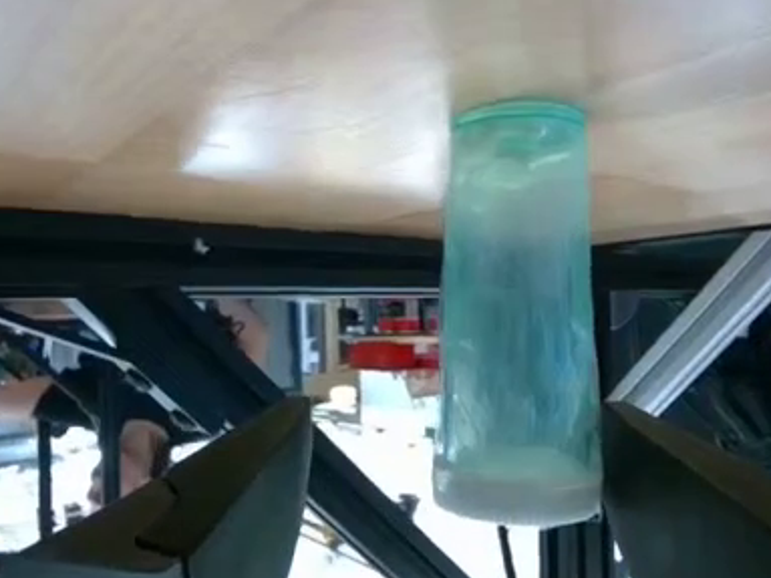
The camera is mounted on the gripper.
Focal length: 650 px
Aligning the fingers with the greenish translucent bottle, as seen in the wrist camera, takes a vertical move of 2 centimeters up.
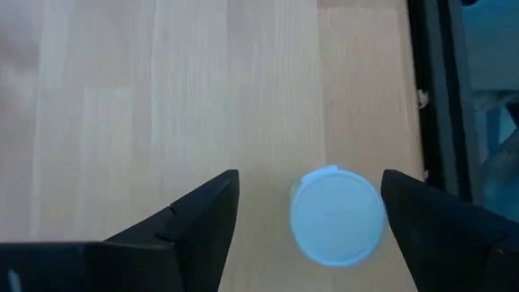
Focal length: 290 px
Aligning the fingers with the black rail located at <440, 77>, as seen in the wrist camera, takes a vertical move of 3 centimeters up.
